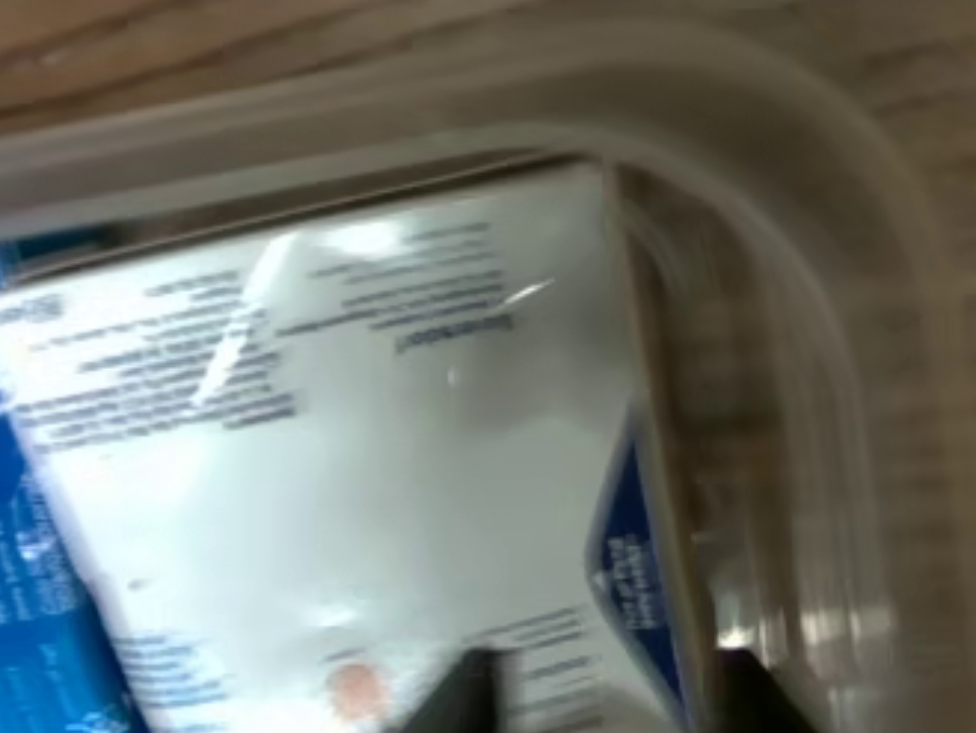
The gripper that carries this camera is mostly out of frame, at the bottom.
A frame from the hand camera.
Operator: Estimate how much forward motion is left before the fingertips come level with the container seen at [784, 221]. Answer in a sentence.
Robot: The forward distance from the fingertips along the approach axis to the container seen at [784, 221] is 75 mm.
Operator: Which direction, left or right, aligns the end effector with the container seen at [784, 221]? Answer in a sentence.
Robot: To line up with the container seen at [784, 221], the gripper must shift right.
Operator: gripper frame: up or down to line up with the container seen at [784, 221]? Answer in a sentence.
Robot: To aim directly at the container seen at [784, 221], the end effector must shift, in its own frame, up.
